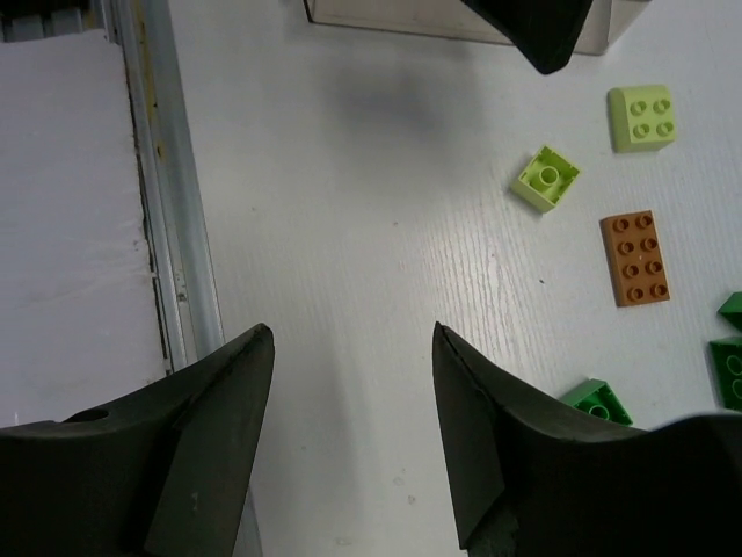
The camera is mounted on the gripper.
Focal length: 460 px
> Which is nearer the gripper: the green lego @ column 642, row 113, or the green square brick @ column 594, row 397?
the green square brick
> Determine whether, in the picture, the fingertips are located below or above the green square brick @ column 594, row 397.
above
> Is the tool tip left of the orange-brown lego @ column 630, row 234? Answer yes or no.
yes
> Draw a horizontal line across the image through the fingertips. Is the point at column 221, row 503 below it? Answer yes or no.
yes
